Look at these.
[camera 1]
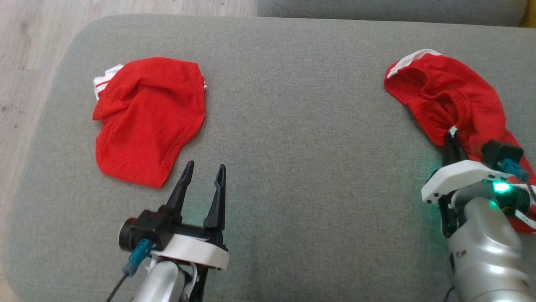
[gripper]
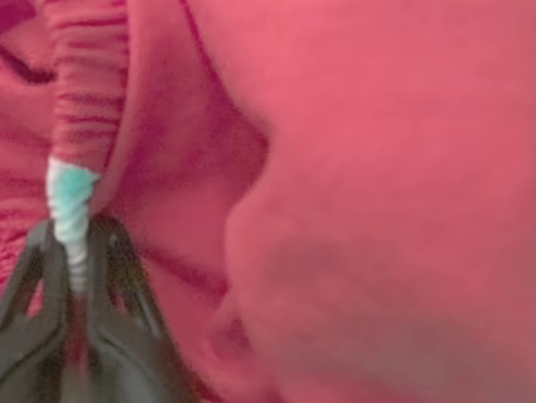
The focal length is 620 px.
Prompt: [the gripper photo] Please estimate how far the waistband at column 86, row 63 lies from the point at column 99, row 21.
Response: 0.007m

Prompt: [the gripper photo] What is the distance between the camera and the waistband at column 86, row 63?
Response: 0.091m

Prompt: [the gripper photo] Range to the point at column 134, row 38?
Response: 0.092m

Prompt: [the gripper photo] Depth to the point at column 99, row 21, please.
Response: 0.093m

